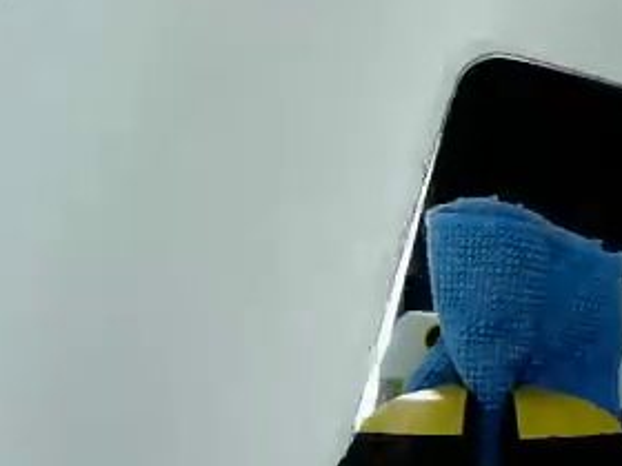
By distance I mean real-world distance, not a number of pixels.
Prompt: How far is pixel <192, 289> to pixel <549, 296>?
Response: about 0.119 m

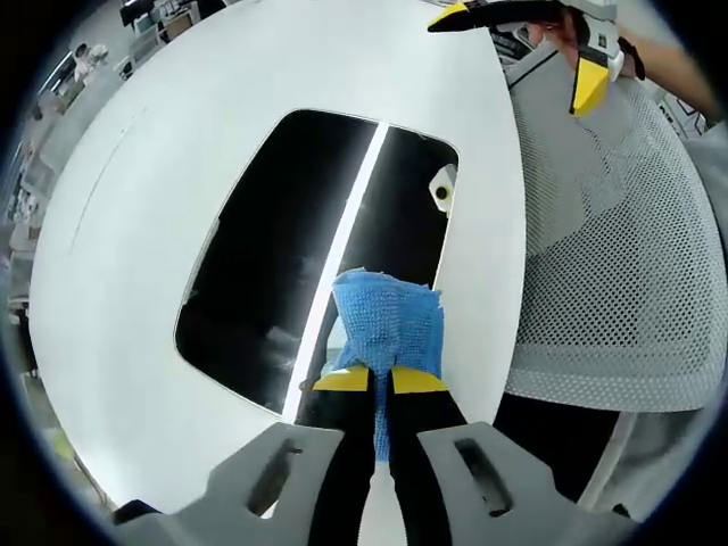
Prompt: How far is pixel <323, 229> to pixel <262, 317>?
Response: about 0.071 m

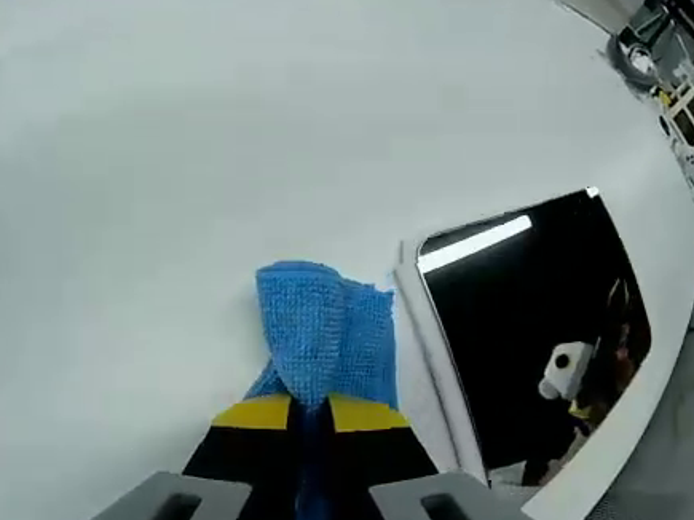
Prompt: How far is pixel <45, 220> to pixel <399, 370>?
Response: about 0.191 m

